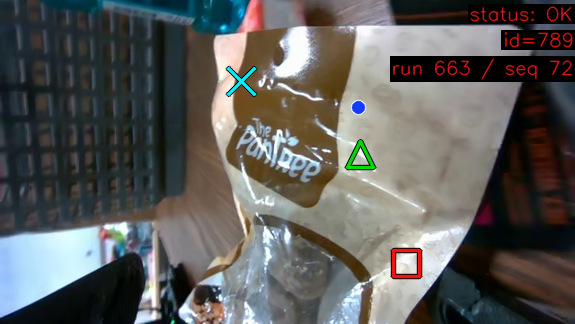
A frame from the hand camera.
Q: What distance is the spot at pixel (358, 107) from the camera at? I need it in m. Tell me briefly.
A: I'd estimate 0.092 m.
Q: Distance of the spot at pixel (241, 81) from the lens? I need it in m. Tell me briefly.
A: About 0.137 m from the camera.
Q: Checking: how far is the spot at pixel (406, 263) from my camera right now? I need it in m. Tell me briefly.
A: I'd say 0.089 m.
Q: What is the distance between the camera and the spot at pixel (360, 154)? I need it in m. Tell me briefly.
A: 0.093 m.
